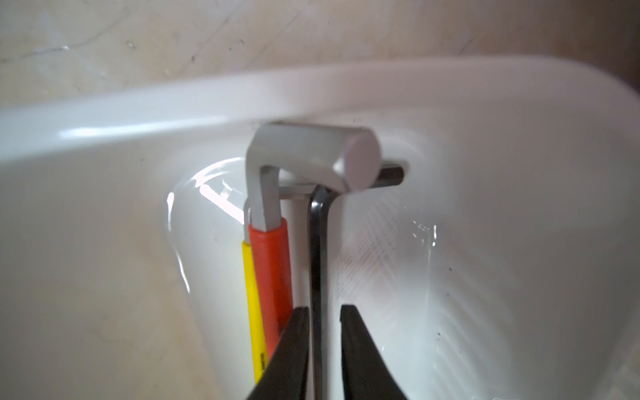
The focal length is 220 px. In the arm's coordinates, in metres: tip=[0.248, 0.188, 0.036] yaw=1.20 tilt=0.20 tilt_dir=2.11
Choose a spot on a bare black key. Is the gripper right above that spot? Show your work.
Bare black key: at (319, 250)
Spot straight below the gripper: (316, 296)
Error right in the picture ~ 0.002 m
Error up in the picture ~ 0.023 m
Picture right, in the arm's axes = (cos(yaw), sin(yaw)) = (cos(1.20), sin(1.20)) = (0.362, 0.932)
Picture up, in the arm's axes = (-sin(yaw), cos(yaw)) = (-0.932, 0.362)
Move = error right * picture right + error up * picture up = 0.002 * (0.362, 0.932) + 0.023 * (-0.932, 0.362) = (-0.021, 0.010) m
Target = tip + move = (0.248, 0.188) + (-0.021, 0.010) = (0.227, 0.198) m
Length of the move = sqrt((-0.021)**2 + 0.010**2) = 0.023 m
Lined up (within 0.02 m)? 0.023 >= 0.02, so no
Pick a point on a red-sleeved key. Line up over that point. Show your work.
Red-sleeved key: at (271, 262)
Spot straight below the gripper: (316, 296)
Error right in the picture ~ -0.017 m
Error up in the picture ~ 0.034 m
Picture right, in the arm's axes = (cos(yaw), sin(yaw)) = (cos(1.20), sin(1.20)) = (0.362, 0.932)
Picture up, in the arm's axes = (-sin(yaw), cos(yaw)) = (-0.932, 0.362)
Move = error right * picture right + error up * picture up = -0.017 * (0.362, 0.932) + 0.034 * (-0.932, 0.362) = (-0.038, -0.004) m
Target = tip + move = (0.248, 0.188) + (-0.038, -0.004) = (0.210, 0.184) m
Length of the move = sqrt((-0.038)**2 + (-0.004)**2) = 0.038 m
Lined up to begin with (within 0.02 m)? 0.038 >= 0.02, so no
